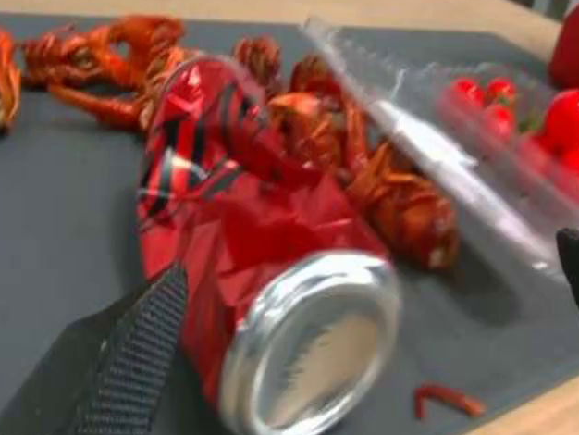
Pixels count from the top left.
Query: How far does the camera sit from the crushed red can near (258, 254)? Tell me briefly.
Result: From the lens, the crushed red can near (258, 254) is about 13.1 cm away.
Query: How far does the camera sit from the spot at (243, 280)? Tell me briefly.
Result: From the lens, the spot at (243, 280) is about 12.5 cm away.
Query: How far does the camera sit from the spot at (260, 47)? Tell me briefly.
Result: From the lens, the spot at (260, 47) is about 30.7 cm away.
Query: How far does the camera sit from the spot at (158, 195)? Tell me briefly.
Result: From the lens, the spot at (158, 195) is about 18.0 cm away.
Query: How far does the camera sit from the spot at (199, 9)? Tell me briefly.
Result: From the lens, the spot at (199, 9) is about 45.5 cm away.
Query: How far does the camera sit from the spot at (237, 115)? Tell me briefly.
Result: From the lens, the spot at (237, 115) is about 18.0 cm away.
